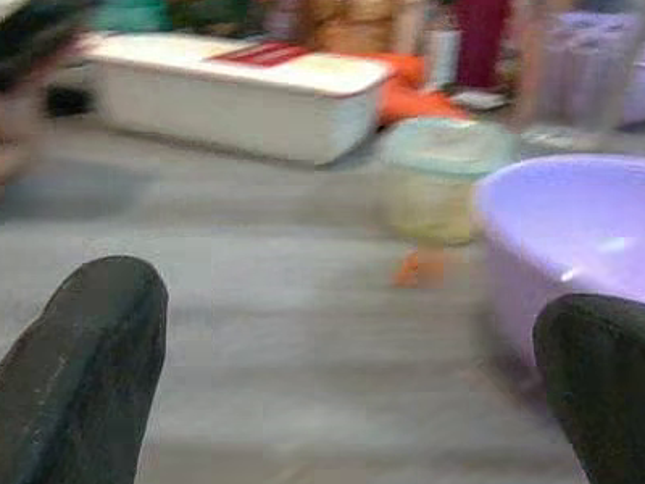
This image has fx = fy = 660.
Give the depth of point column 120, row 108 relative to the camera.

The camera is 47.7 centimeters from point column 120, row 108.

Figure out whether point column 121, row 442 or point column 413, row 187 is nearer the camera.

Point column 121, row 442 is the nearer one.

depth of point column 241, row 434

Roughly 21.4 centimeters from the viewpoint.

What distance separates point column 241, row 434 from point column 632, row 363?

Roughly 15.7 centimeters in a straight line.

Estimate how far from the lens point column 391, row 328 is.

The camera is 27.3 centimeters from point column 391, row 328.

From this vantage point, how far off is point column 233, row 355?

I'd estimate 25.1 centimeters.

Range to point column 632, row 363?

Maybe 7.8 centimeters.

